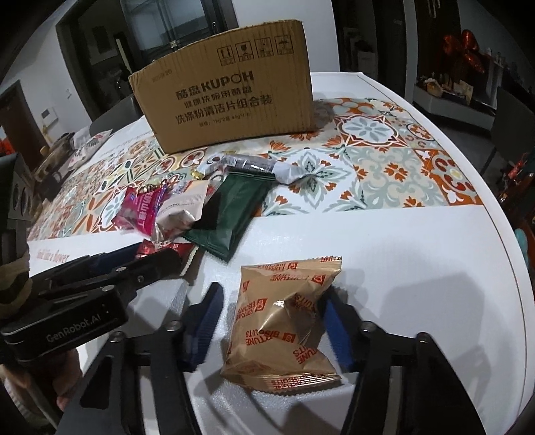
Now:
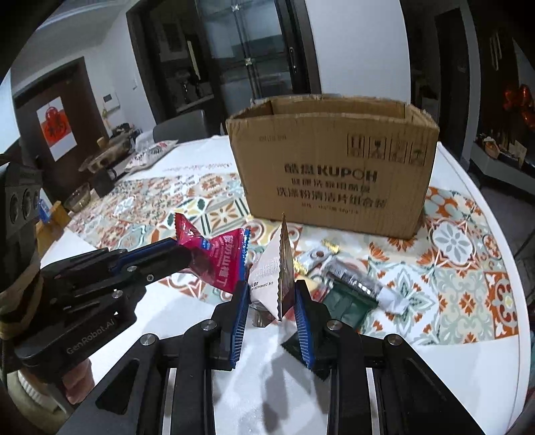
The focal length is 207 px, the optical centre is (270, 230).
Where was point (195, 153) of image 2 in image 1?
[126, 133]
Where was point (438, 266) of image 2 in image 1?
[350, 145]
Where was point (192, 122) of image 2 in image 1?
[123, 110]
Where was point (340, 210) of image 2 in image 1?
[233, 118]
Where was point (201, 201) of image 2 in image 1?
[128, 162]
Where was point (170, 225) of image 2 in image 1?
[103, 189]
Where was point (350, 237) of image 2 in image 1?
[250, 142]
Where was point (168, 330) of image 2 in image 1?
hidden
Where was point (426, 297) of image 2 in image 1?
[338, 169]
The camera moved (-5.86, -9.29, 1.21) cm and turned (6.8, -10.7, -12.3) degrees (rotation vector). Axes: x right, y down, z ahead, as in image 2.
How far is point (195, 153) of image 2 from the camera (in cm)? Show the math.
Match in image 1: (126, 133)
Lens distortion: too large to triangulate
Estimated depth ≈ 63.5 cm
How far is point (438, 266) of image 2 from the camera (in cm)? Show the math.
Match in image 1: (350, 145)
Lens distortion: too large to triangulate
Estimated depth ≈ 19.0 cm
